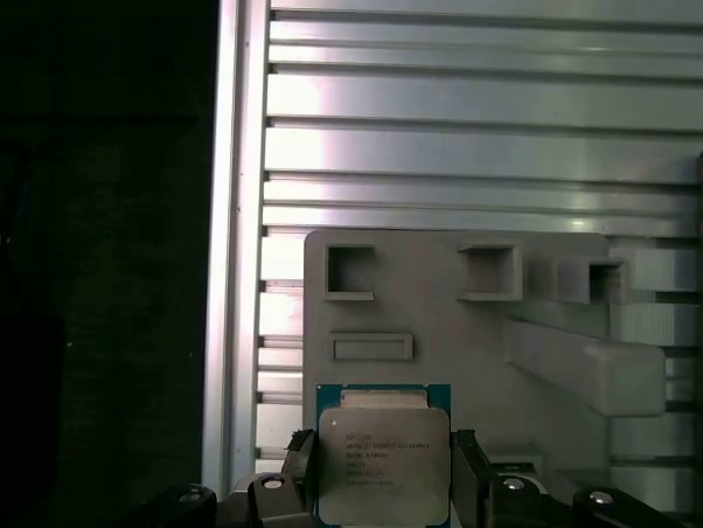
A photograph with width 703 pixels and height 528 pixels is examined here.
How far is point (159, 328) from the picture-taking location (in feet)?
3.823

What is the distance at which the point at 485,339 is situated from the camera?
1.067 feet

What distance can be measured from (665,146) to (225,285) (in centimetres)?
33.6

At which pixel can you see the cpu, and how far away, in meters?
[383, 470], 0.149 meters

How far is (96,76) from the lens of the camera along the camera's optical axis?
3.910 ft

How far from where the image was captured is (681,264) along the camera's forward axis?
33.4 cm

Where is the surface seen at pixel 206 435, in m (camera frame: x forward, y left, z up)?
(0.330, 0.104, -0.122)

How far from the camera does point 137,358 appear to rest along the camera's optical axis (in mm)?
1162

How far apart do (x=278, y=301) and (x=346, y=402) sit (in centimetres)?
18.7

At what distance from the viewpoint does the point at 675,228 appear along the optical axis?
33.4 centimetres

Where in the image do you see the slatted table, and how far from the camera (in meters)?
(450, 119), 0.337 meters

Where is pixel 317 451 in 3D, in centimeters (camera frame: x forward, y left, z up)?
(15.0, 1.1, -6.1)

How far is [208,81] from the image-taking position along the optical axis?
3.873 feet

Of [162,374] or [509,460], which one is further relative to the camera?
[162,374]

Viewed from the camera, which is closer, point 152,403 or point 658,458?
point 658,458

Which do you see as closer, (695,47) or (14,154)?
(695,47)

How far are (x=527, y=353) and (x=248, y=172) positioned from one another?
0.227 metres

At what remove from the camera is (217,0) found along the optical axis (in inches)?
46.62

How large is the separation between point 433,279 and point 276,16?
22.6 centimetres
